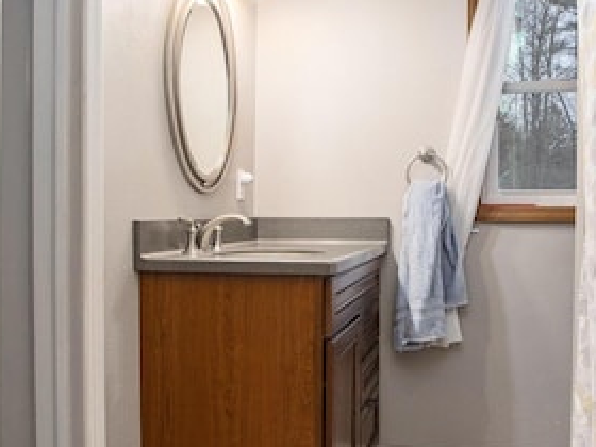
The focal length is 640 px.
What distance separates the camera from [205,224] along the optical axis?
222cm

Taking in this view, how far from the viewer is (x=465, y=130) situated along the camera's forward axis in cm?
257

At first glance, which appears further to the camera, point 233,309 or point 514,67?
point 514,67

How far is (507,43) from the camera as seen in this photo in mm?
2550

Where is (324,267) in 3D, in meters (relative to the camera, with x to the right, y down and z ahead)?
(0.08, 0.12, 1.70)

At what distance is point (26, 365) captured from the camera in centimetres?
167

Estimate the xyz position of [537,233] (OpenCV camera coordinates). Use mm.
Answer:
(985, 39, 2555)

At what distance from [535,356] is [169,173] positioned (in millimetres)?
1627

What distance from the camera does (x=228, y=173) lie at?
8.31 ft

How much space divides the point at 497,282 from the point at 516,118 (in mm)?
692

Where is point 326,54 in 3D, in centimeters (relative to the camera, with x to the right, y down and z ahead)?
(13, -72, 274)

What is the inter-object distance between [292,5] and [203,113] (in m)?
0.83

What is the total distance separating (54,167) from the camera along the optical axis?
1.61 m

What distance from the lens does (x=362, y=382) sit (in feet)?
7.46

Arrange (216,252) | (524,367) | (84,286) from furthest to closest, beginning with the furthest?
(524,367) > (216,252) > (84,286)

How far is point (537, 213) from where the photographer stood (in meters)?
2.53

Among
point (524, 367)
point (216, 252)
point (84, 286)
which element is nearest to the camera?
point (84, 286)

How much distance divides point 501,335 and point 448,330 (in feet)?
0.81

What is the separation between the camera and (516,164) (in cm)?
264

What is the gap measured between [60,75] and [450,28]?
5.37ft

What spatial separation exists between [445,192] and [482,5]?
0.78 meters

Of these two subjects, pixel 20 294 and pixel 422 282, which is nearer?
pixel 20 294

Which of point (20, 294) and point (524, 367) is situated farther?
point (524, 367)
